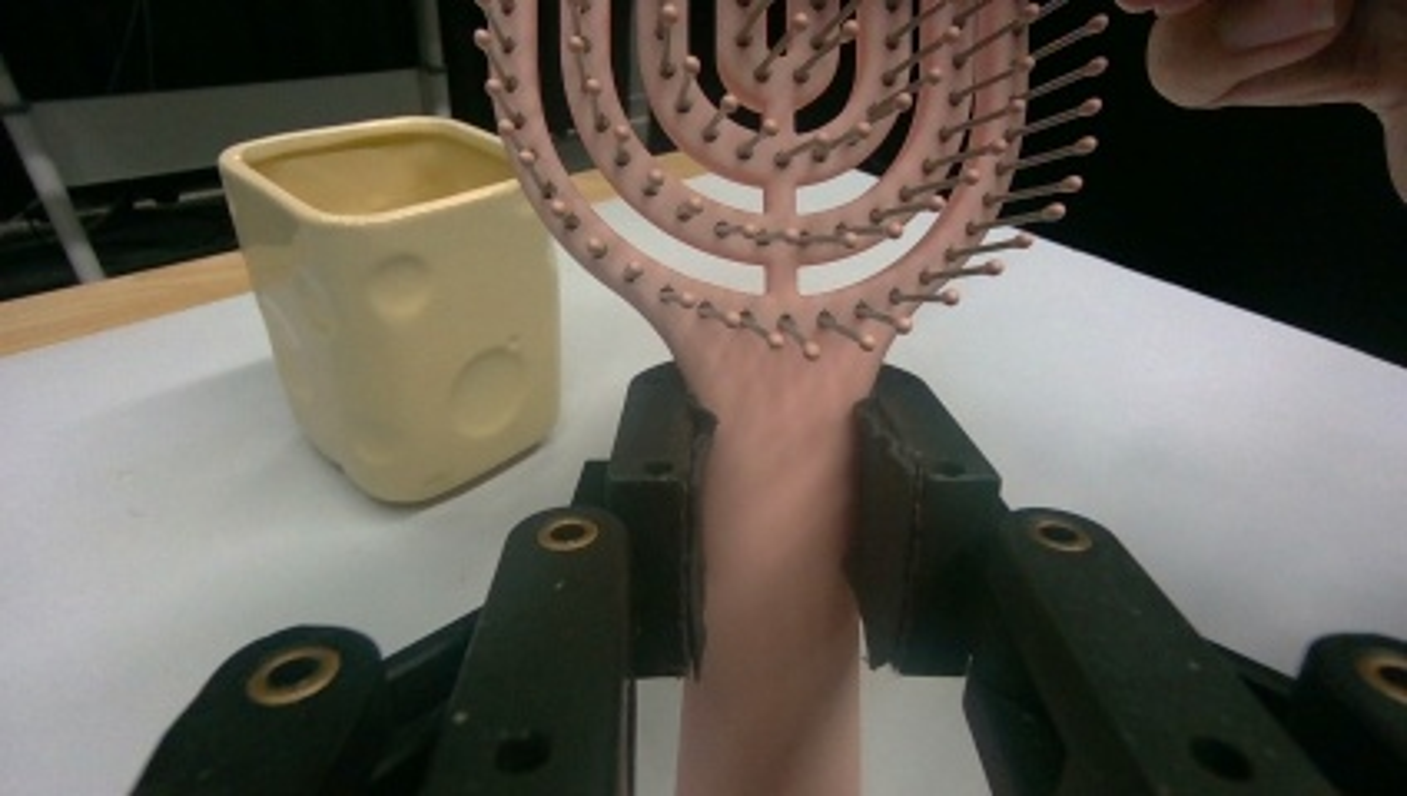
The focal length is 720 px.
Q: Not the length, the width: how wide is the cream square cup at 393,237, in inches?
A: Something like 3.9 inches.
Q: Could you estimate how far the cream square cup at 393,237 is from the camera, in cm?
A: Close to 19.5 centimetres.
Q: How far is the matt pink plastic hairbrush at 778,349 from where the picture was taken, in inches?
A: The camera is 3.5 inches from the matt pink plastic hairbrush at 778,349.
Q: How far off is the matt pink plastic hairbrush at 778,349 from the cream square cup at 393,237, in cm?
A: Estimated: 14.7 centimetres.
